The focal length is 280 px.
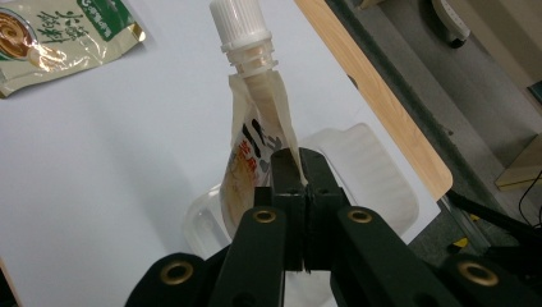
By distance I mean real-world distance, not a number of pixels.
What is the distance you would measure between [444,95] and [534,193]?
640 mm

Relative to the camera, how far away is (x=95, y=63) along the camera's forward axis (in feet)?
1.14

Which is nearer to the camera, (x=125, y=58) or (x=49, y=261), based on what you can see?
(x=49, y=261)

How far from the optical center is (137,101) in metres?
0.35

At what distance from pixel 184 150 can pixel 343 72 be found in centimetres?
29.2

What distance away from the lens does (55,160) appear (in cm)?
29.9

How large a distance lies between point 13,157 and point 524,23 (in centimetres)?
149.7

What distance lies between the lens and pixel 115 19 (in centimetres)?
36.0

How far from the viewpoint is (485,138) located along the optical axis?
1.43 m

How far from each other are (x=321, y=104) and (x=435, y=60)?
1.44m

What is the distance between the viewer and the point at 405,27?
1.55m

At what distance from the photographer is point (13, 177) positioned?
28.3 centimetres

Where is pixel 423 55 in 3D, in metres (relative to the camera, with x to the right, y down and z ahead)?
(0.839, -0.534, 1.511)

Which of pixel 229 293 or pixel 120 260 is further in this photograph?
pixel 120 260

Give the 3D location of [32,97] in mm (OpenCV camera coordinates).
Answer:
(-270, -63, 313)

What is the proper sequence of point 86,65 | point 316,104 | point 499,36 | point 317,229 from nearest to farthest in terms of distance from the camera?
point 317,229, point 86,65, point 316,104, point 499,36

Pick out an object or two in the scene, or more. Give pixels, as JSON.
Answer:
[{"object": "clear box", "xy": [364, 166]}, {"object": "white cap", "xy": [237, 22]}, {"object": "spout pouch", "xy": [256, 140]}]

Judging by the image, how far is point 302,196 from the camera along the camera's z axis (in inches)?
3.09
